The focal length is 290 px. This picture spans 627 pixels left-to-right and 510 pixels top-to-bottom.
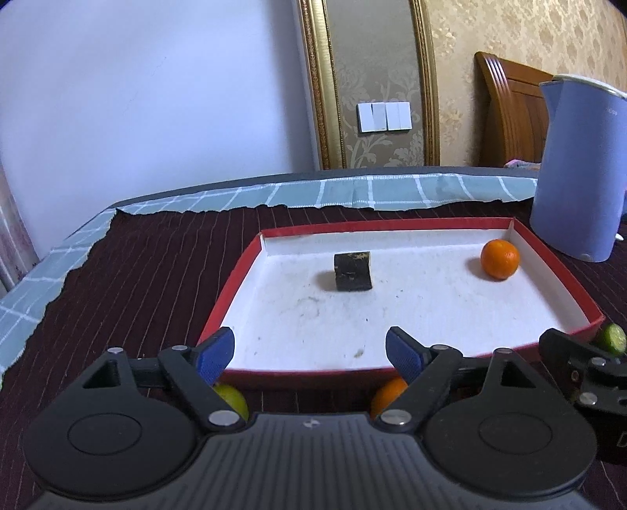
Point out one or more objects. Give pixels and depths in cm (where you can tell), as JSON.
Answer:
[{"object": "red tray", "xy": [231, 292], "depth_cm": 25.3}, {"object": "dark striped cloth", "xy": [149, 267], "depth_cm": 36.9}, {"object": "yellow fruit", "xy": [234, 398]}]

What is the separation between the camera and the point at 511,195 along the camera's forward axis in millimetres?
438

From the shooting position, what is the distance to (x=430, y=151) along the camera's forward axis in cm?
86.3

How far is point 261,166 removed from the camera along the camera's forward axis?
2.973ft

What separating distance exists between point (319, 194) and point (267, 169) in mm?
466

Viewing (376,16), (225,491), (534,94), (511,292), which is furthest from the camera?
(534,94)

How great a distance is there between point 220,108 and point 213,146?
12.5 centimetres

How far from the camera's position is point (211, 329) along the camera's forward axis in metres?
0.210

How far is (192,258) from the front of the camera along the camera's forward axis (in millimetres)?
372

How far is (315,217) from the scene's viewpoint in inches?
16.81

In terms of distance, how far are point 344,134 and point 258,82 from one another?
1.021 ft

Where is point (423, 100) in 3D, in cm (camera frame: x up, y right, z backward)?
(50.6, 35.2, -78.0)

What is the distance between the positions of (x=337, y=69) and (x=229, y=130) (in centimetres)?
38.0

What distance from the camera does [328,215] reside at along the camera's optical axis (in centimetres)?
42.7

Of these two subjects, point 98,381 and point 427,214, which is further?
point 427,214

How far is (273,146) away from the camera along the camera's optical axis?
0.879 meters

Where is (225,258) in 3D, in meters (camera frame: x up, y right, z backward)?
(0.004, -0.108, -0.361)

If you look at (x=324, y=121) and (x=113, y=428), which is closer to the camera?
(x=113, y=428)
